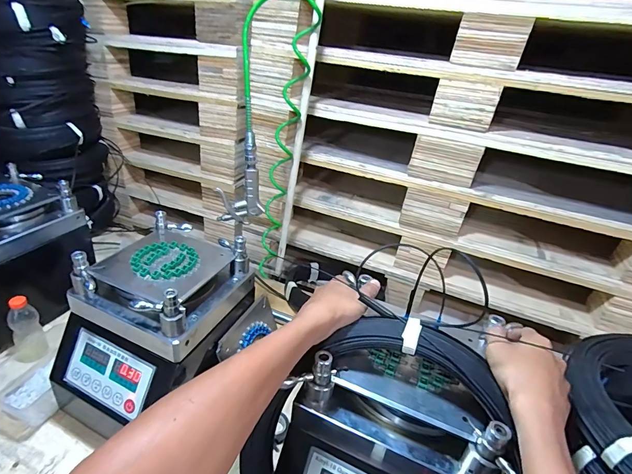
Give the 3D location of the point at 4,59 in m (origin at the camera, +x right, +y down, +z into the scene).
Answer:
(-0.771, -0.439, 0.837)

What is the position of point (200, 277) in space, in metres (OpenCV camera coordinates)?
(-0.181, 0.063, 0.550)

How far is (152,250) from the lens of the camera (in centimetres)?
58.4

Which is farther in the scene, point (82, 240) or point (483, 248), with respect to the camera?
point (483, 248)

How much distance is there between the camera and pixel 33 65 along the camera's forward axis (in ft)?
2.861

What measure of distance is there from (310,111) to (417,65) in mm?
254

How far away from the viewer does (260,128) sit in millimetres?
977

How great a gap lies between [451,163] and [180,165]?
82.7 centimetres

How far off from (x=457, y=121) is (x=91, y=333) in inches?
31.49

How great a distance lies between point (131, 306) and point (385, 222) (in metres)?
0.666

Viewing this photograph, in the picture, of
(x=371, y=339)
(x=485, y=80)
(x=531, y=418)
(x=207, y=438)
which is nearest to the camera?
(x=207, y=438)

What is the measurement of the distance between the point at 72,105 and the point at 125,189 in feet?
1.099

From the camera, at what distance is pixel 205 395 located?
10.08 inches

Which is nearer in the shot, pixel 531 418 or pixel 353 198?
pixel 531 418

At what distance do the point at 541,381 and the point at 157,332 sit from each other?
1.464ft

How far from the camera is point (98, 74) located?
109.2 centimetres

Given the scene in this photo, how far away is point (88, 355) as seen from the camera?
528mm

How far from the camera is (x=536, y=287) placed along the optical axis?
3.390ft

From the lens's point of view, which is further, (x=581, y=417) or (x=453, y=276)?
(x=453, y=276)

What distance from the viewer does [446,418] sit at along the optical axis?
0.382 meters

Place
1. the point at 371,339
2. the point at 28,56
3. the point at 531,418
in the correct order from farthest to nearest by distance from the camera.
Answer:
1. the point at 28,56
2. the point at 371,339
3. the point at 531,418

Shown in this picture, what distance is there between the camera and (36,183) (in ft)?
2.782

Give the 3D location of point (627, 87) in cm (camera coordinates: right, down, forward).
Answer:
(53.7, -25.9, 70.3)
